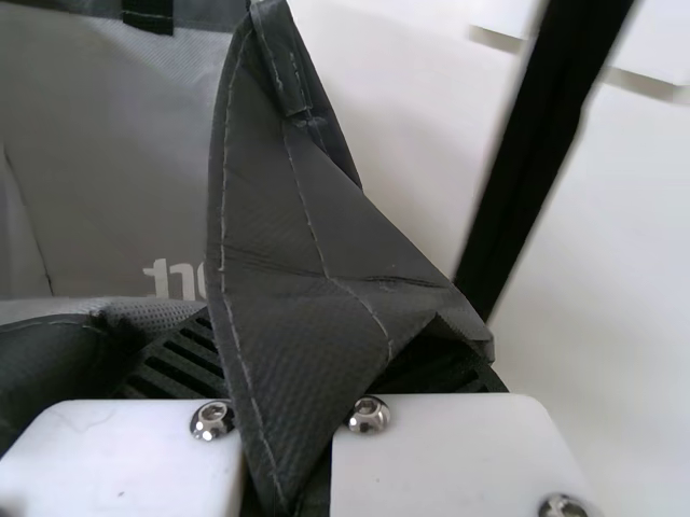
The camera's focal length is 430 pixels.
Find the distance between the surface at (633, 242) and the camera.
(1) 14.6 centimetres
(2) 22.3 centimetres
2
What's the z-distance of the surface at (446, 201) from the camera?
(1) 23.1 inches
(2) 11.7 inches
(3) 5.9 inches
2
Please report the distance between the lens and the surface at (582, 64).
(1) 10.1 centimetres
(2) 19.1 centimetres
2
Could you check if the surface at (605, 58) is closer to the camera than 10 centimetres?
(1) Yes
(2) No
2
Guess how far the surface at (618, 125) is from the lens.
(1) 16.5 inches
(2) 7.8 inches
2
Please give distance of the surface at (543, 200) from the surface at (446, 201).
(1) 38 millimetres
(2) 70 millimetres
2
